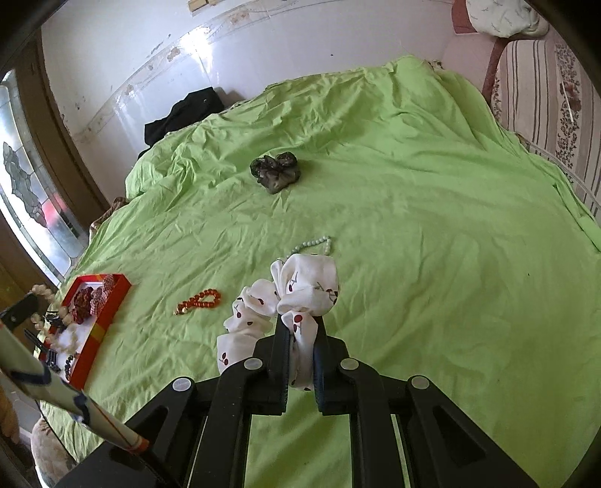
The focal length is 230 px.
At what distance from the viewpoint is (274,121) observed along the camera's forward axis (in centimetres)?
46.6

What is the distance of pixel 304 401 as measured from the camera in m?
0.16

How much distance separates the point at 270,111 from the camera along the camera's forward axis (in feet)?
1.52

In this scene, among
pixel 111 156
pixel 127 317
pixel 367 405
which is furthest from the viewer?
pixel 111 156

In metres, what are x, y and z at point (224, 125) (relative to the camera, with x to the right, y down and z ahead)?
(-0.188, -0.345, 0.506)

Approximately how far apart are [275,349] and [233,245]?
282 mm

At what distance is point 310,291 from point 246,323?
0.04 meters

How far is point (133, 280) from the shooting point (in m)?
0.38

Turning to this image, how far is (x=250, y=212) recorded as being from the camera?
1.293 feet

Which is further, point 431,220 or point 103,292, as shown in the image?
point 103,292

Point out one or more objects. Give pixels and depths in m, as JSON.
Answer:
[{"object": "white cherry-print scrunchie", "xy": [301, 289], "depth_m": 0.109}]

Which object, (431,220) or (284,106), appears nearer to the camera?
(431,220)

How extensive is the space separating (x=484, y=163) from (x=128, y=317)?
64.6 cm

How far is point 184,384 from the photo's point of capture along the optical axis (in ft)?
0.20

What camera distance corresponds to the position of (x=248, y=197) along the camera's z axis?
0.45m

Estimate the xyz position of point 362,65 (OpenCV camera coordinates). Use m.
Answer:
(0.223, -0.655, 0.550)

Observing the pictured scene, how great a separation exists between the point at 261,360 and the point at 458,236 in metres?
0.26

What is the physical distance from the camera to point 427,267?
8.34 inches
